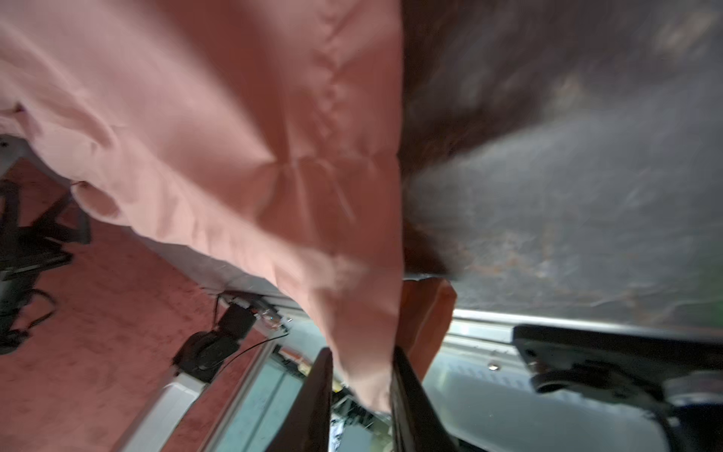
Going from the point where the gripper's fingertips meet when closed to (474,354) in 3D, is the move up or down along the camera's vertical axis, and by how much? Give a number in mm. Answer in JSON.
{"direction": "down", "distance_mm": 66}

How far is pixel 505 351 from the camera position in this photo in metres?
0.207

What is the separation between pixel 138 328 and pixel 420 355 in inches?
32.77

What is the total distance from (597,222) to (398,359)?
9.3cm

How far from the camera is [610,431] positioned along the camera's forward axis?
22.3 cm

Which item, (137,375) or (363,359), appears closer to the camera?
(363,359)

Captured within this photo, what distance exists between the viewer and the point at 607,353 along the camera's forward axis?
0.141 metres

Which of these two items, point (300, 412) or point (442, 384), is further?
point (442, 384)

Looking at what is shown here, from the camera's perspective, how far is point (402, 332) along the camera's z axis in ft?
0.369

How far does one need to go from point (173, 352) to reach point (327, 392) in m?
0.844

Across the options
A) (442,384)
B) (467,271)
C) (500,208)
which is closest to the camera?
(500,208)

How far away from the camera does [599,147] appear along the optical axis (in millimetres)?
82

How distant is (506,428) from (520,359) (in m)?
0.254

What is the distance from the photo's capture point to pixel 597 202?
0.312 ft

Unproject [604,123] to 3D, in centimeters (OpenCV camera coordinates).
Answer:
(7.6, -2.8, 7.8)

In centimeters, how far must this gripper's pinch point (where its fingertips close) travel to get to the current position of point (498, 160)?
9.2

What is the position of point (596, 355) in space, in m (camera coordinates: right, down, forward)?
(0.138, 0.073, 0.146)

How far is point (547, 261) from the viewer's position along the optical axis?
0.408 feet

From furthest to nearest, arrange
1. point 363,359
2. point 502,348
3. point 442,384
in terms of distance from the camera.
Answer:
point 442,384
point 502,348
point 363,359

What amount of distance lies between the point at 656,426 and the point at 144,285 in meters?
0.900

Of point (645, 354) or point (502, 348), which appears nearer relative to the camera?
point (645, 354)

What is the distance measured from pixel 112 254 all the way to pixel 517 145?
0.875 meters

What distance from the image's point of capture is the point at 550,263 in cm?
12.5

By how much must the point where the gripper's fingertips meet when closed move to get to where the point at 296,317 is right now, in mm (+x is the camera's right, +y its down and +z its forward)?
(-106, 113, 356)

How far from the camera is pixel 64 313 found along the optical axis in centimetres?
57.1

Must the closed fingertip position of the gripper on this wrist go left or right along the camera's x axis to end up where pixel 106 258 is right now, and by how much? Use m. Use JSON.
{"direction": "left", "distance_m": 0.623}

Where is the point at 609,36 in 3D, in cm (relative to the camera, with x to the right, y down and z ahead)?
(6.5, -4.4, 6.5)
